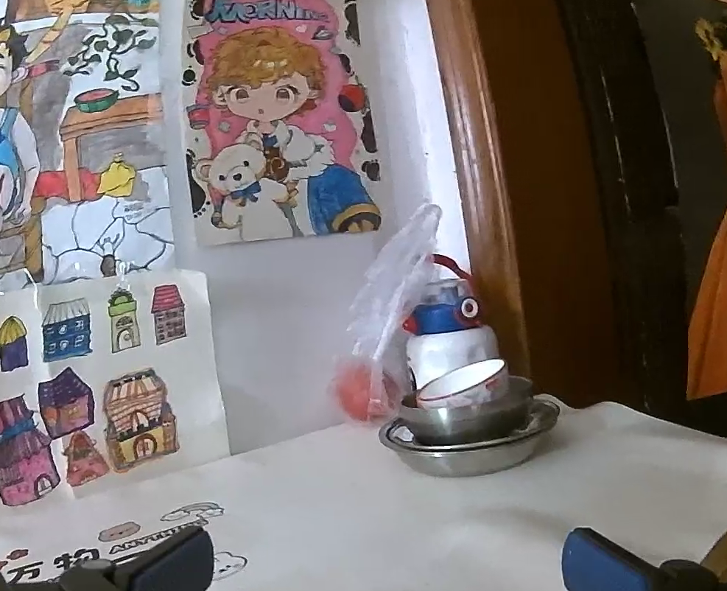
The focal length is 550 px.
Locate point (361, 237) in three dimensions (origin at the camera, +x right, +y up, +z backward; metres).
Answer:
(-0.003, 0.077, -0.719)

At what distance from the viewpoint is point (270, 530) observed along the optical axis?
0.379 meters

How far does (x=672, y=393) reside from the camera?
31.01 inches

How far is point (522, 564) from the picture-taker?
0.273 metres

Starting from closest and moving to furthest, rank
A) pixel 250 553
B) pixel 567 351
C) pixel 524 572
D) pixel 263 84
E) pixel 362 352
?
1. pixel 524 572
2. pixel 250 553
3. pixel 362 352
4. pixel 263 84
5. pixel 567 351

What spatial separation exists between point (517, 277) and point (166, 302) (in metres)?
0.422

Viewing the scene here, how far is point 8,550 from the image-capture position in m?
0.373

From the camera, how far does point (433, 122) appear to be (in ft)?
2.470

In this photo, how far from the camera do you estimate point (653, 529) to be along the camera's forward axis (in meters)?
0.279

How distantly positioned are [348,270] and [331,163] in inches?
5.61

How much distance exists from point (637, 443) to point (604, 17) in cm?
71.6

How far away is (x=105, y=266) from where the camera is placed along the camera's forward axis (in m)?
0.545

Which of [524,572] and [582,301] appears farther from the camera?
[582,301]

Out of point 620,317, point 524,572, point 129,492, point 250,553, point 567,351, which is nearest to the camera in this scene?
point 524,572

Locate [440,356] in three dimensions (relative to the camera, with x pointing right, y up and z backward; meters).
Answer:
(0.089, -0.069, -0.617)

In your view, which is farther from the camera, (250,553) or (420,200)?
(420,200)

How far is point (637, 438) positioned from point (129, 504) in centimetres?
49.1

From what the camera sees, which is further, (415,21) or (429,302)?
(415,21)

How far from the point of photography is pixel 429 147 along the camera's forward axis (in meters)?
0.771

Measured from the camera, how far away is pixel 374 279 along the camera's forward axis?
1.999 ft

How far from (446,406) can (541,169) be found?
0.401 m

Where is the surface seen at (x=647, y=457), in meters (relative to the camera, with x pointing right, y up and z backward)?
(0.238, -0.127, -0.395)

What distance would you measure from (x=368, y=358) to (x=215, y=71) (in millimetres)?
400
